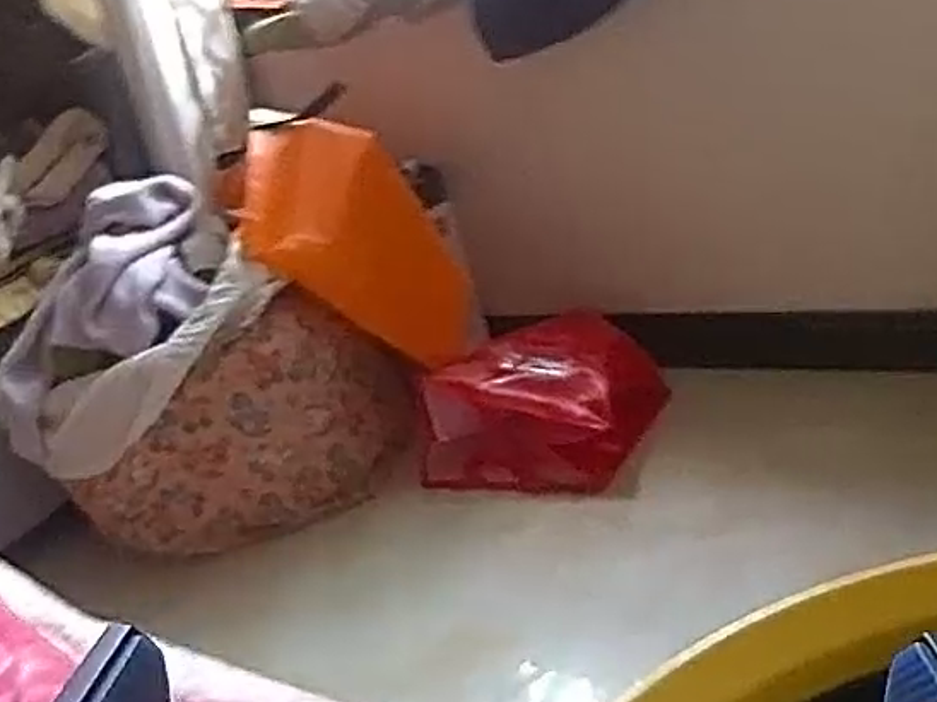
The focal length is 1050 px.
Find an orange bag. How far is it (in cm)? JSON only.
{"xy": [363, 238], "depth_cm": 150.9}
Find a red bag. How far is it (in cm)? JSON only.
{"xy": [537, 407], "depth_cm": 146.1}
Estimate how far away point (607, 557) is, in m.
1.280
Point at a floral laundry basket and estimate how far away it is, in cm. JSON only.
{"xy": [247, 426], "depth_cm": 145.8}
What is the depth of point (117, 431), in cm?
141.8
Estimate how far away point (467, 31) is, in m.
1.555
